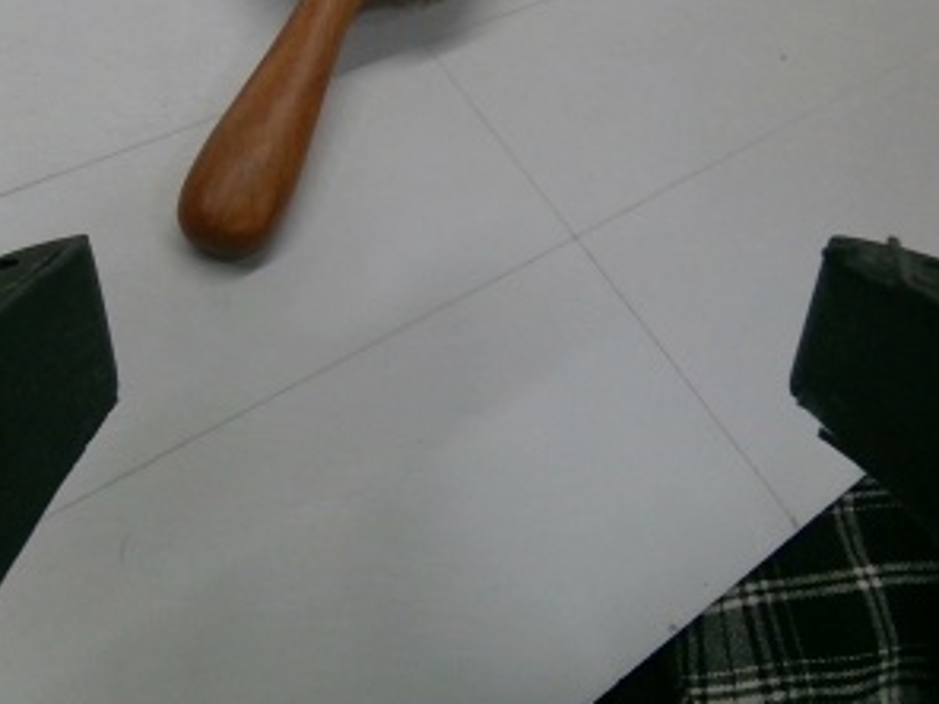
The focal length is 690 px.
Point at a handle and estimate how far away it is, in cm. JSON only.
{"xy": [242, 176], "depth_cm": 19.4}
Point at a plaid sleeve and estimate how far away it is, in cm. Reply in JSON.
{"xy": [861, 619], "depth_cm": 18.9}
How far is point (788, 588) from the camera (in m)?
0.19
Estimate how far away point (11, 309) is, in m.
0.07
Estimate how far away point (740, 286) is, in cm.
22.8
